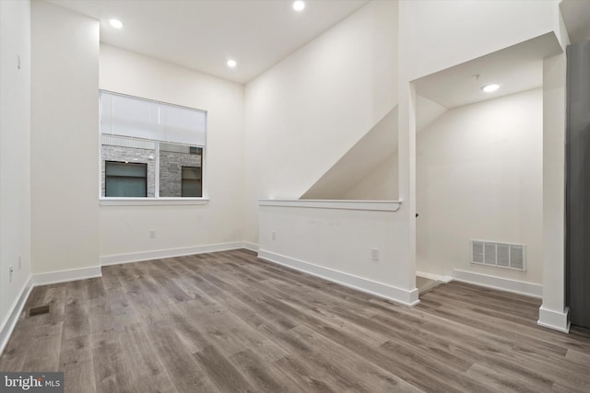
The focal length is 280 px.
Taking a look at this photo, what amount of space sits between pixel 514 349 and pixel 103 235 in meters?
5.06

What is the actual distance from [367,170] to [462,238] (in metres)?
1.57

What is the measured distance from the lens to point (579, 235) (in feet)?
7.24

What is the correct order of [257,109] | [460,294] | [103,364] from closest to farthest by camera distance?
[103,364]
[460,294]
[257,109]

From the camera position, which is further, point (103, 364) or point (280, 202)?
point (280, 202)

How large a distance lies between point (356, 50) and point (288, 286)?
3.06 meters

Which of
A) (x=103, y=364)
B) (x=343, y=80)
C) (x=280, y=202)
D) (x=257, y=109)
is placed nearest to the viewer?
(x=103, y=364)

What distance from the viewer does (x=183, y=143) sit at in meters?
5.10

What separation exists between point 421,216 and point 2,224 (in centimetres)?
437

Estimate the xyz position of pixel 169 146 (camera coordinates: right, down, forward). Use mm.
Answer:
(-2285, -904, 4996)

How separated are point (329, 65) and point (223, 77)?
100 inches

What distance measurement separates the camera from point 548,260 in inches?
87.4

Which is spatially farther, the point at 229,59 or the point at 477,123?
the point at 229,59

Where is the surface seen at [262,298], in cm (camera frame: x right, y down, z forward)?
(-34, 106, 284)

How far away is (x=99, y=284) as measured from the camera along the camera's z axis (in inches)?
129

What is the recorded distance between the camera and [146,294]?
9.75 feet

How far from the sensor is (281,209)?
14.2 ft

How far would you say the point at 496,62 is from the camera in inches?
91.5

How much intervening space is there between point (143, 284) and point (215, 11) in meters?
3.54

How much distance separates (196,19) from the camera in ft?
12.2

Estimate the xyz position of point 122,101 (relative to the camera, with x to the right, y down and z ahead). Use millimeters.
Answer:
(-2797, -1537, 4453)

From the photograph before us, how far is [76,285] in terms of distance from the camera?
10.7 feet

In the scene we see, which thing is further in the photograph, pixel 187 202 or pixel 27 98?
pixel 187 202
